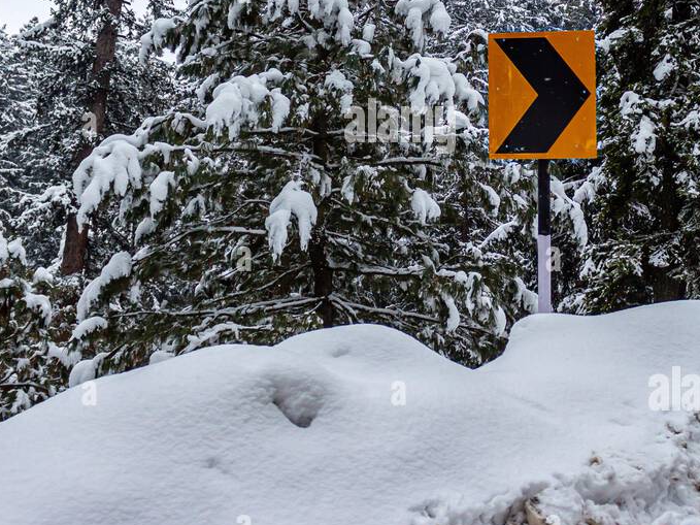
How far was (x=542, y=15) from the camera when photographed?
3262cm

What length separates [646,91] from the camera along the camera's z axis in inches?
403

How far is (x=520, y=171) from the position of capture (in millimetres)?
6356

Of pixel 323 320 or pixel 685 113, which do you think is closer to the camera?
pixel 323 320

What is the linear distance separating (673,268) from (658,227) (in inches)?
29.7

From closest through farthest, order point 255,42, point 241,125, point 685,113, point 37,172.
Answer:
point 241,125
point 255,42
point 685,113
point 37,172

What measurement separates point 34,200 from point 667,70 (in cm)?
1511

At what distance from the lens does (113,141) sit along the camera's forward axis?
612cm

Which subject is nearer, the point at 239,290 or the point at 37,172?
the point at 239,290

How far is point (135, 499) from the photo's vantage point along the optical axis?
276 cm

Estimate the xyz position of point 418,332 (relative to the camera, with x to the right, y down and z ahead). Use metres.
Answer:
(0.70, 0.68, 6.91)

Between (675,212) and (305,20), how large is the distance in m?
6.95

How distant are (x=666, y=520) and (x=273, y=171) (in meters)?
4.65

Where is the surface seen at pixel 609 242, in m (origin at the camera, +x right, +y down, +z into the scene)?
(4.30, -0.33, 10.88)

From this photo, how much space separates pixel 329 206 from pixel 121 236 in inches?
425

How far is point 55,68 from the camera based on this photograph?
14911mm

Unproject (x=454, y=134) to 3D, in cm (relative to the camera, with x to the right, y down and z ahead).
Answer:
(102, -125, 641)

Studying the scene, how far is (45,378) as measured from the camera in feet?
25.5

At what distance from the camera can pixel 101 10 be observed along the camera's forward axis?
1456 centimetres

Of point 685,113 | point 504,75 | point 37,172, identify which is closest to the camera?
point 504,75

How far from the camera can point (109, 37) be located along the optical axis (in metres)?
14.7

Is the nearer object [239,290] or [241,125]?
[241,125]

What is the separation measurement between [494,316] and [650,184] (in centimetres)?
508
